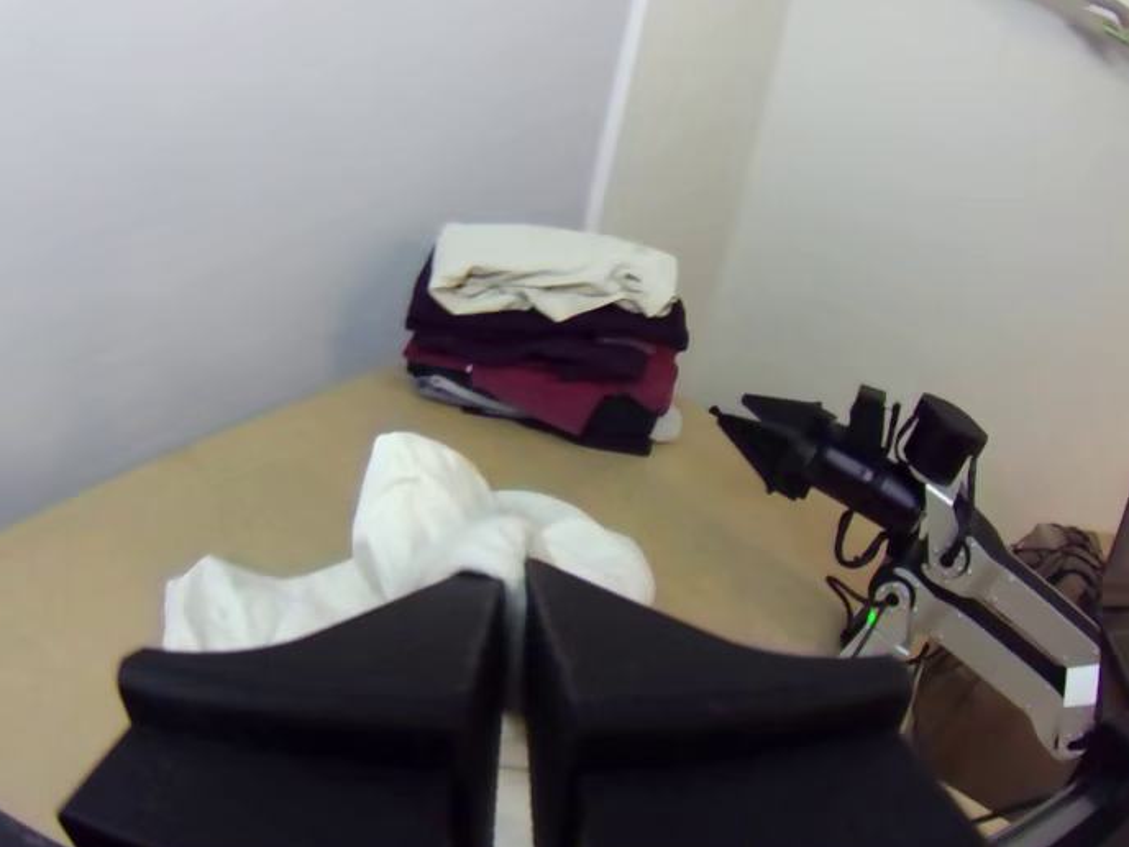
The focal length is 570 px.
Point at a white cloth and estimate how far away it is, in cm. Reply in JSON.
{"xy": [565, 271], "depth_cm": 61.2}
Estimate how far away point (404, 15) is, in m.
0.558
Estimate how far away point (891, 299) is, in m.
1.478
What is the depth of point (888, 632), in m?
0.410
